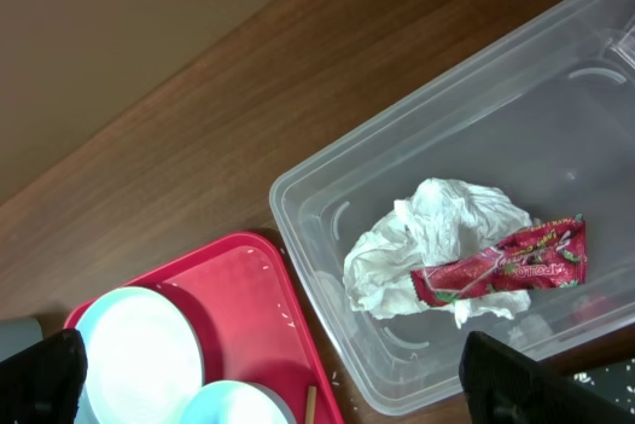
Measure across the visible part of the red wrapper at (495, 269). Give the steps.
Actual size ≈ 13.2 cm
Endpoints: (416, 288), (585, 248)
Size in pixels = √((585 - 416)² + (288 - 248)²) = 174 px
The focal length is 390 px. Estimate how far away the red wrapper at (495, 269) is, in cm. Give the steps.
Depth = focal length × actual size / size in pixels = 390 × 13.2 / 174 = 29.6 cm
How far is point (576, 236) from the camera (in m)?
0.293
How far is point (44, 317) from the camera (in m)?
0.503
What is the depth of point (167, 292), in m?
0.442
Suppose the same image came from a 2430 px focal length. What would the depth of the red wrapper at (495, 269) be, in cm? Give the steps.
Depth = focal length × actual size / size in pixels = 2430 × 13.2 / 174 = 184.3 cm
